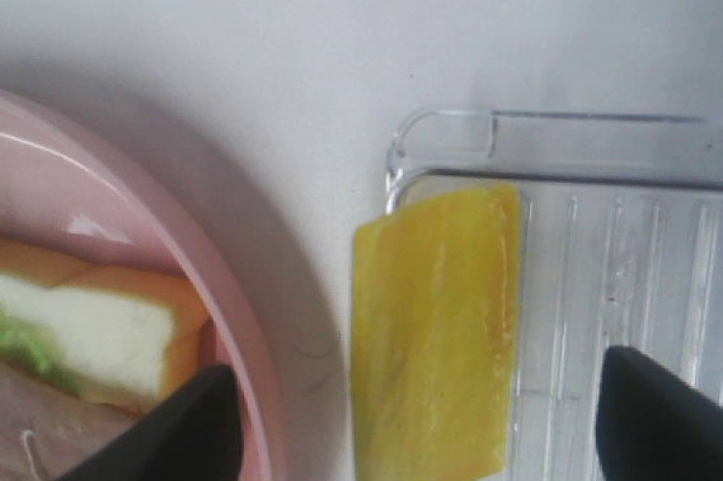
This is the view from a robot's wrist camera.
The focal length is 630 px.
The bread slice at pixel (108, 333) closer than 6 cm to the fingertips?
No

